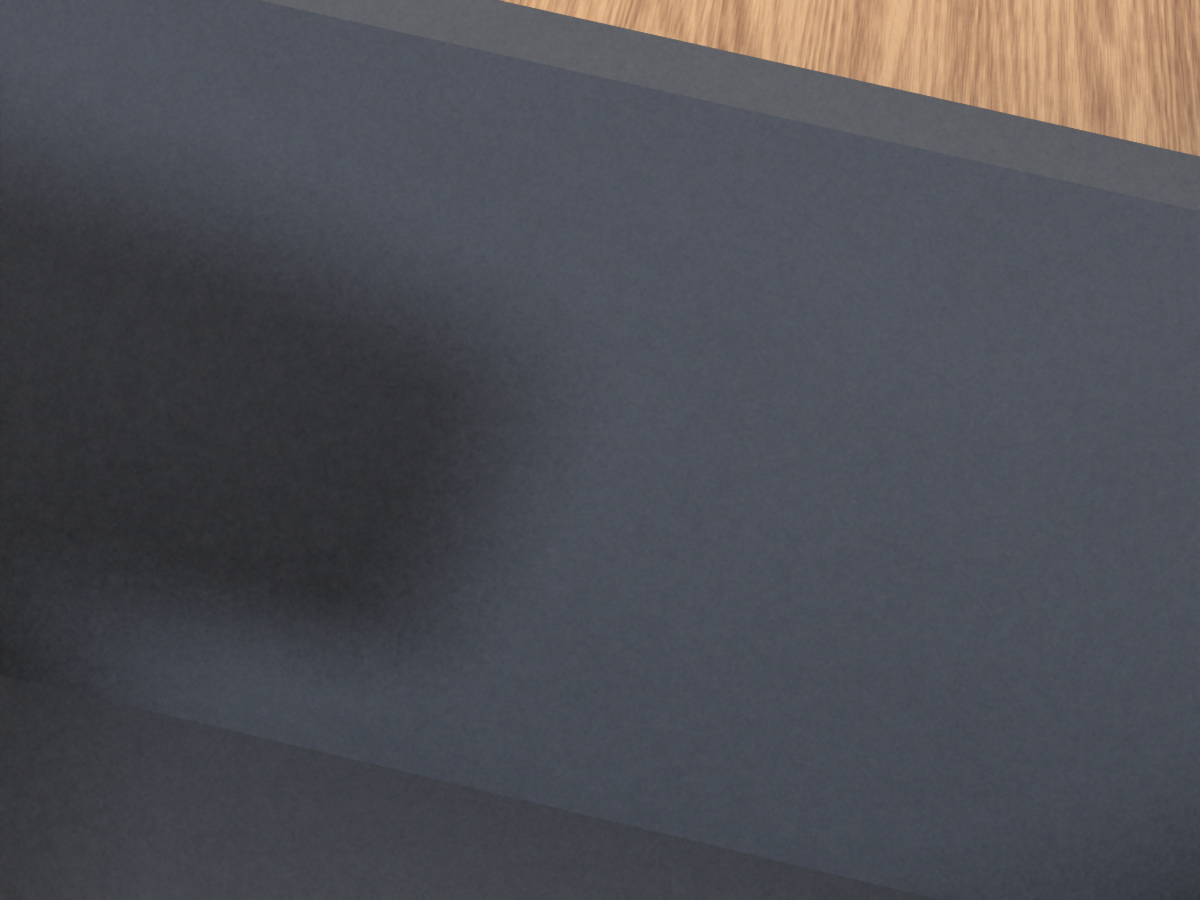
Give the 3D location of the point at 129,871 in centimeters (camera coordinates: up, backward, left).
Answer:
(-7.2, -29.1, 8.0)

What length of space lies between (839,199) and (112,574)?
0.481 feet

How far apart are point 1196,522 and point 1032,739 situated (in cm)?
5.9

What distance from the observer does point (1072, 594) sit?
22.7cm

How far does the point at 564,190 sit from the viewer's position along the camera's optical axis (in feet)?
0.62

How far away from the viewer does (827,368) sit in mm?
202

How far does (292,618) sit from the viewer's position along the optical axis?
0.897ft

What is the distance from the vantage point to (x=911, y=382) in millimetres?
201

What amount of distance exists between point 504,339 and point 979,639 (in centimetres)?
8.2

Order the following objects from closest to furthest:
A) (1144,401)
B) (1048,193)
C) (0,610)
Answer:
(1048,193) < (1144,401) < (0,610)

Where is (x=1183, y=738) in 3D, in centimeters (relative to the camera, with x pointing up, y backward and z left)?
(-4.2, -24.9, -8.5)

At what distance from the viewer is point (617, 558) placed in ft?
0.79

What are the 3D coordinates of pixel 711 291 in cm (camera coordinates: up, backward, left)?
(1.8, -19.6, -1.3)

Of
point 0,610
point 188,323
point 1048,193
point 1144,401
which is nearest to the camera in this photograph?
point 1048,193

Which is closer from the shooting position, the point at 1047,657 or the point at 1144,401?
the point at 1144,401

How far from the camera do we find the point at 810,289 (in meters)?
0.19

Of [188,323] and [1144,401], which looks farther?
[188,323]

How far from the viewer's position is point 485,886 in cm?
29.7

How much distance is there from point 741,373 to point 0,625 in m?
0.15

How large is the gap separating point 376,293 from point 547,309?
0.02m

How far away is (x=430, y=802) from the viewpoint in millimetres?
305

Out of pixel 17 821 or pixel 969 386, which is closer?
pixel 969 386

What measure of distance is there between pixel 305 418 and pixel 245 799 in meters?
0.10
